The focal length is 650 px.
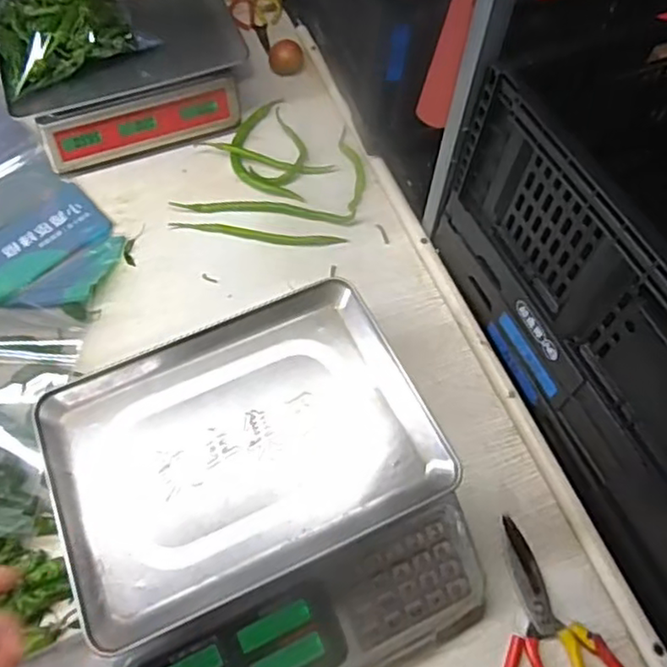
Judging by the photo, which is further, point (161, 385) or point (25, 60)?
point (25, 60)

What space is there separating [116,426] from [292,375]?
0.579ft

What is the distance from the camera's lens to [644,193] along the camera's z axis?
3.058ft

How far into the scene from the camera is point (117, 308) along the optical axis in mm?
806

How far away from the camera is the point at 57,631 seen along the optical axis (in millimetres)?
643

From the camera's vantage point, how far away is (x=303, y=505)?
59.0 cm

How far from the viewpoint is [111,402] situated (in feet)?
2.032

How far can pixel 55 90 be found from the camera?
82.7 cm

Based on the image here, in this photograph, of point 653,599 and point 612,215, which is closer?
point 612,215

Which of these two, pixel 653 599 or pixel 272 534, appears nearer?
pixel 272 534

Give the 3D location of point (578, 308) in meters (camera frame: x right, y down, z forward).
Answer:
(0.231, -0.027, 0.645)

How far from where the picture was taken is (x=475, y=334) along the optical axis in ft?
2.643

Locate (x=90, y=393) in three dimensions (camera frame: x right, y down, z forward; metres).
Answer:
(-0.238, 0.057, 0.618)

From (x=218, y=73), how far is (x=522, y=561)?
2.367ft

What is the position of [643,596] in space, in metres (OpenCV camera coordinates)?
(0.292, 0.246, 0.686)

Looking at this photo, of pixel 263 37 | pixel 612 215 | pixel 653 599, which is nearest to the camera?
pixel 612 215

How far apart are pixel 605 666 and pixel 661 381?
0.895 ft

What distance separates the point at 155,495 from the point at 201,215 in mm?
436

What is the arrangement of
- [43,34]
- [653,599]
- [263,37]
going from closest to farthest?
[653,599], [43,34], [263,37]

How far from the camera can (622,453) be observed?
2.140 ft

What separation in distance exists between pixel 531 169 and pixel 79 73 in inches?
24.18

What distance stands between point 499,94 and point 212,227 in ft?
1.410

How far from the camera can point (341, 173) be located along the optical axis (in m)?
0.922
